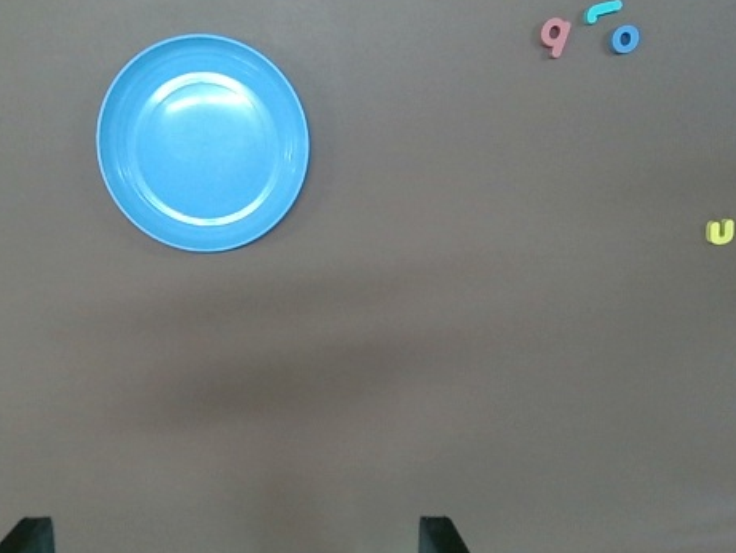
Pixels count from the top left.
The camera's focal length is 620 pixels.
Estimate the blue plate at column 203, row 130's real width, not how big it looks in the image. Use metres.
0.196 metres.
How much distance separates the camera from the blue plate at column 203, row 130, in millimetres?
590 millimetres.
